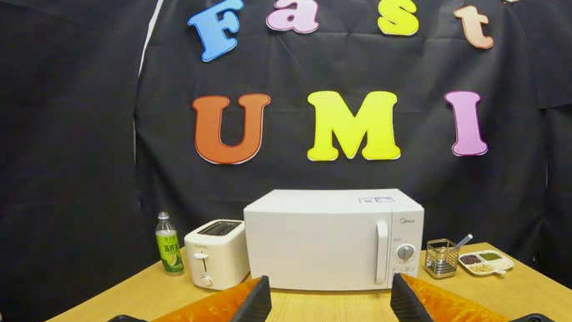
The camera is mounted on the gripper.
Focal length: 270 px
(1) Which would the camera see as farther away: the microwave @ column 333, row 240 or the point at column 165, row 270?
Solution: The point at column 165, row 270
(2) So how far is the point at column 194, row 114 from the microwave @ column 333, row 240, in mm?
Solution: 770 millimeters
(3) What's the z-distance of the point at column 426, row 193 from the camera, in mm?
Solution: 864 millimeters
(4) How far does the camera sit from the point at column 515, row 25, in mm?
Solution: 773 millimeters
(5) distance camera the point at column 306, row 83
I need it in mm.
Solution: 976 millimeters
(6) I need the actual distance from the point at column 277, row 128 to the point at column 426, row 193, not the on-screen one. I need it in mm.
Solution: 614 millimeters
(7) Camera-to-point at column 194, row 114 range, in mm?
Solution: 1011 millimeters
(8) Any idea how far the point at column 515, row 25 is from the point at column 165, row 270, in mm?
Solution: 1829 millimeters
